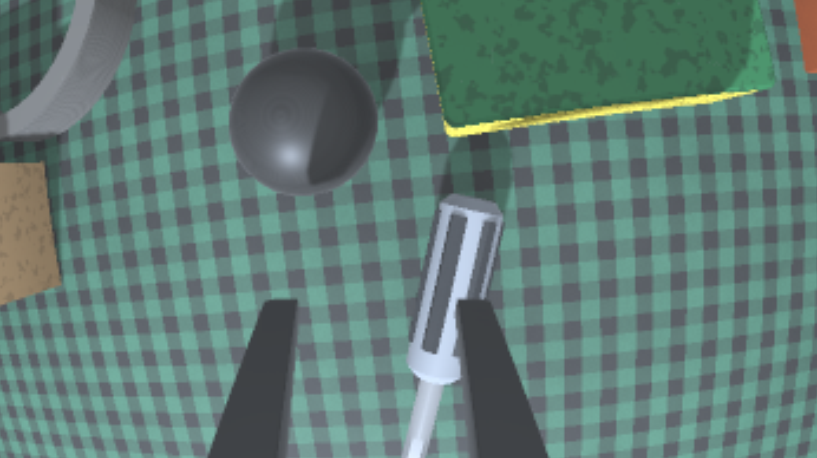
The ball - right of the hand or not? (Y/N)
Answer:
N
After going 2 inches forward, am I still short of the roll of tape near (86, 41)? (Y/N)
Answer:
Y
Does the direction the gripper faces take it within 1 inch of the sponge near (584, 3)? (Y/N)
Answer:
N
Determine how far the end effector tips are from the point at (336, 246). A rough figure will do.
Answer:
2 inches
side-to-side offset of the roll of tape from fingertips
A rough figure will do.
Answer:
left: 4 inches
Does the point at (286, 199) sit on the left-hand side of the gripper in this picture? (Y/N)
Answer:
Y
